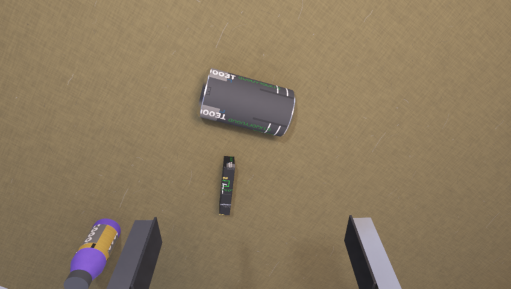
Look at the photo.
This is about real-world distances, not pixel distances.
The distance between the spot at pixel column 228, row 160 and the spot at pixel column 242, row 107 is 10.8 centimeters.
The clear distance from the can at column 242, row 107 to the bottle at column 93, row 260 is 23.5 centimeters.
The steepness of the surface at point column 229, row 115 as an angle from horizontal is 25°.
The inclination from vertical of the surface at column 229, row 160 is 0°.
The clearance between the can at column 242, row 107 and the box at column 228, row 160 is 6.0 centimeters.
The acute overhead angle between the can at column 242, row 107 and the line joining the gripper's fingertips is 16°.
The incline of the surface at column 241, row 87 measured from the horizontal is 47°.
